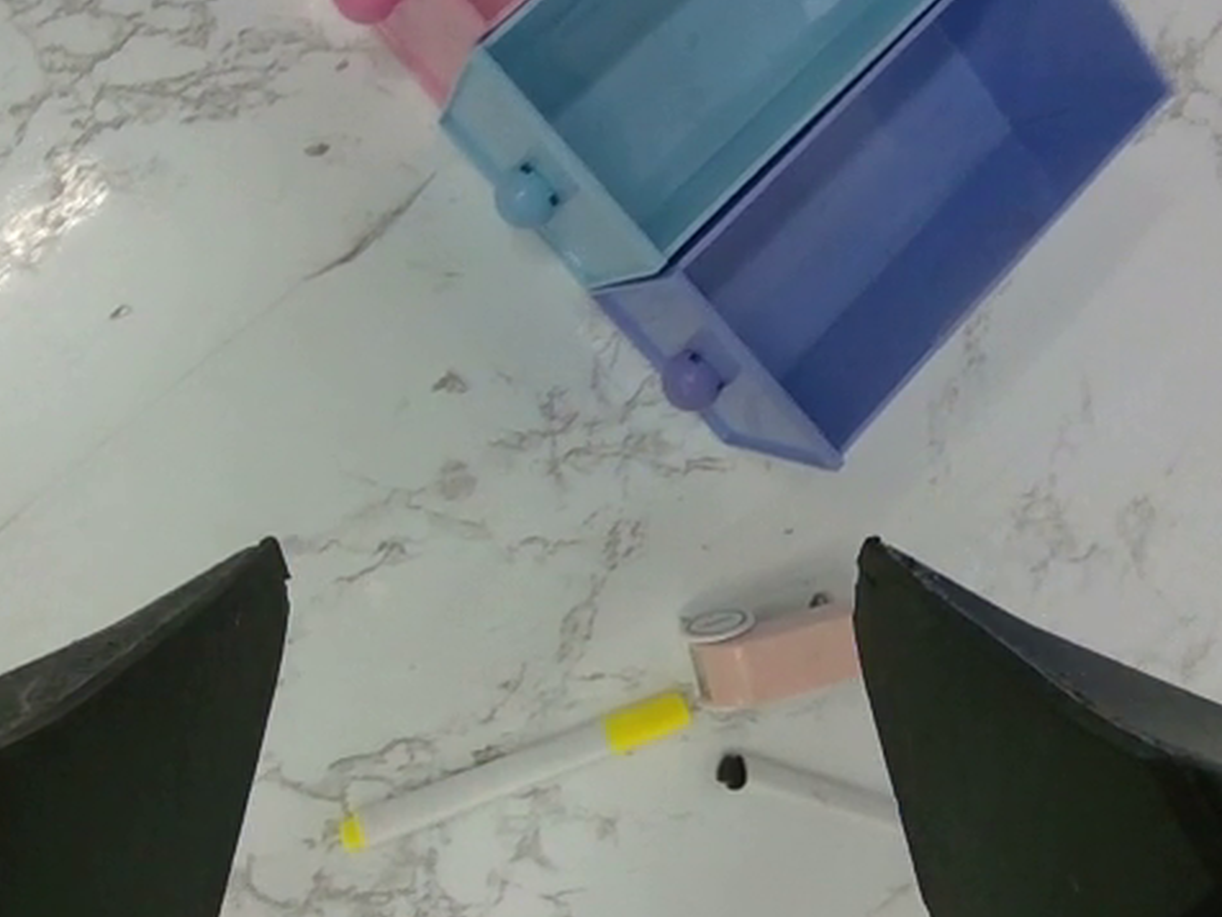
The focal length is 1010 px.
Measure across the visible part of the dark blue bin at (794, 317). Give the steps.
Real size ≈ 17.9 cm
Edge pixels: (686, 407), (1125, 19)
Apparent size = √((1125 − 686)² + (407 − 19)²) = 586 px
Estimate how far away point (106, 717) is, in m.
0.09
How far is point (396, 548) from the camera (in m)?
0.33
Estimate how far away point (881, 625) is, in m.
0.14
